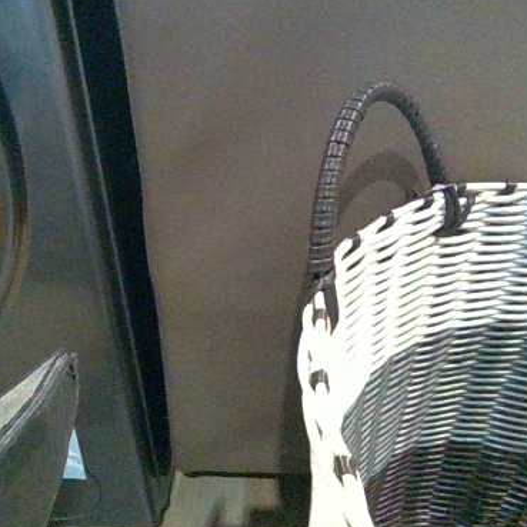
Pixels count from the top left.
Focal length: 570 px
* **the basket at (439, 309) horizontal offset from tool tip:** 12.4 cm right
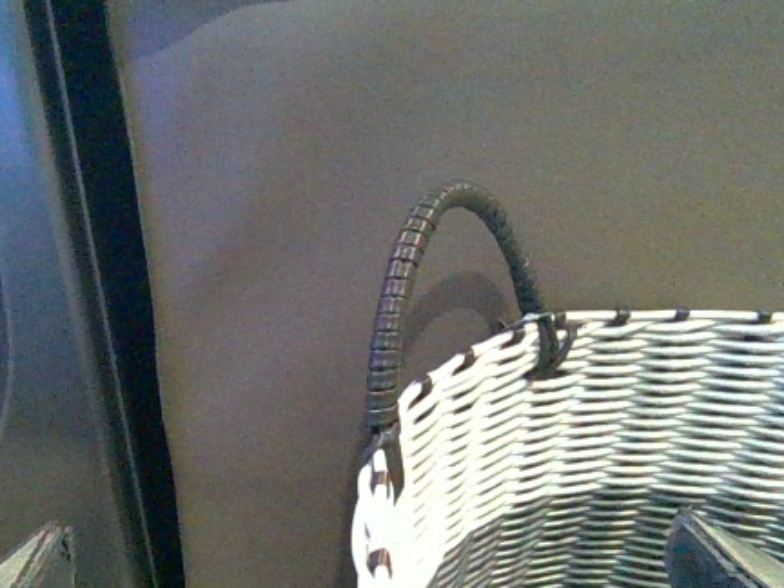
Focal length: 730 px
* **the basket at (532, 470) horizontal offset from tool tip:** 12.4 cm right
